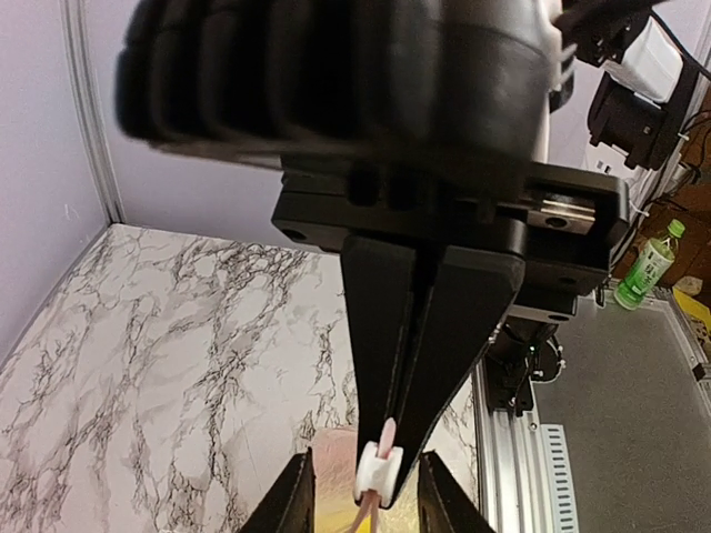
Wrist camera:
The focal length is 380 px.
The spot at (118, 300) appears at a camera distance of 519 mm.
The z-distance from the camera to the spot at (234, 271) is 602 mm.
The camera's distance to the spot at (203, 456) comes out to 373 mm.
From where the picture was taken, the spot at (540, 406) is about 470 mm away.
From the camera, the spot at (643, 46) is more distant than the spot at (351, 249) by 111 mm.
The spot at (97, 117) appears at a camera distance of 535 mm.
